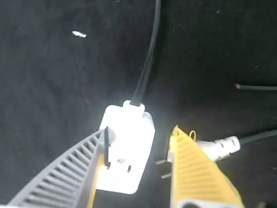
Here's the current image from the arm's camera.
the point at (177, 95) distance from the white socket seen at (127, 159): 4.5 cm
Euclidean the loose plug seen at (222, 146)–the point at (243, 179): 3.9 cm
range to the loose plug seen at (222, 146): 14.0 cm
